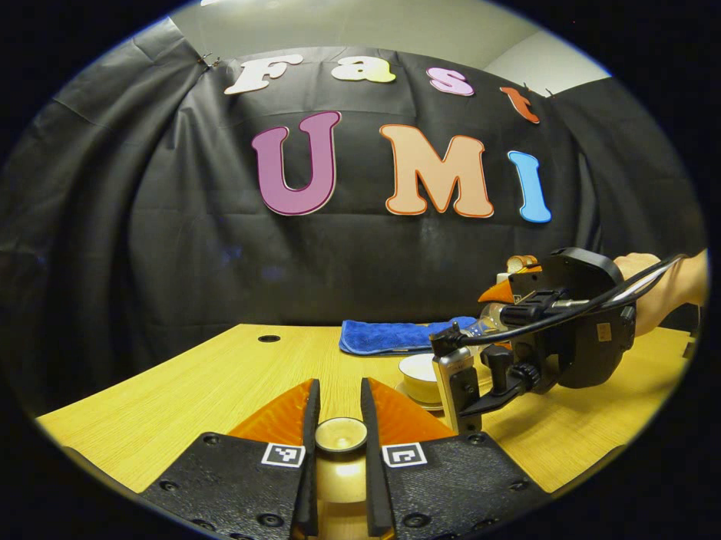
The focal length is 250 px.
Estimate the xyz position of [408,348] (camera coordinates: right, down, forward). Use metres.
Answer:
(0.088, 0.160, 0.417)

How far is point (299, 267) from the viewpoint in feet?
2.095

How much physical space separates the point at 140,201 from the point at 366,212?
0.647m

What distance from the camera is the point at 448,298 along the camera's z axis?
659mm

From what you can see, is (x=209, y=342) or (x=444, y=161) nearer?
(x=209, y=342)

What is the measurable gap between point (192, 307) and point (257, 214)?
0.352 m

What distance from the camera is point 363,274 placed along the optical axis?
0.646m

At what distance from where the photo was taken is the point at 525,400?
213 mm

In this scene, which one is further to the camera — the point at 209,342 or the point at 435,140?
the point at 435,140

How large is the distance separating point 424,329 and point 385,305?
0.176m

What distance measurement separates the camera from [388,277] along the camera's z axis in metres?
0.649

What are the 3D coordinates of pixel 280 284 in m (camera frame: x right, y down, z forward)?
(-0.216, 0.043, 0.639)

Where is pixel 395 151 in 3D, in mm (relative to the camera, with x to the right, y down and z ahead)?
(102, -376, 609)

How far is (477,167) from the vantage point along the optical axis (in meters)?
0.635

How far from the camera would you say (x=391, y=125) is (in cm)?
60.5

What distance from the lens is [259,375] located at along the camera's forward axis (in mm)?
315

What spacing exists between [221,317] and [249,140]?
2.027 ft

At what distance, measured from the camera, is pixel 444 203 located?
2.077 feet

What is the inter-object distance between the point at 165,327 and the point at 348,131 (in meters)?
0.822

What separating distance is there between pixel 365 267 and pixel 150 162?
2.424 ft
